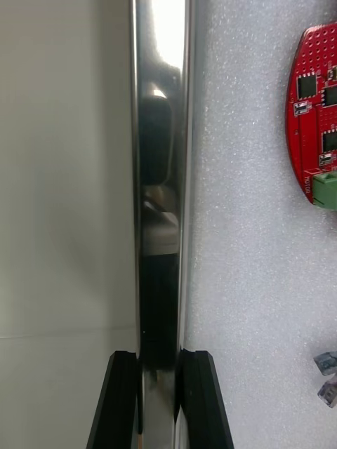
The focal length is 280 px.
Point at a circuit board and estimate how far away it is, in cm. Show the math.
Pixel: (316, 155)
Edges: (311, 27), (311, 203)
Span in the image = 203 - 27 = 176 px
Physical span ≈ 5.9 cm
Depth = focal length × physical span / span in the image = 280 × 5.9 / 176 = 9.4 cm
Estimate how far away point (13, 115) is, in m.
0.090
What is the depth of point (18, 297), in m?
0.113
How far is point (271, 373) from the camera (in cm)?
14.0
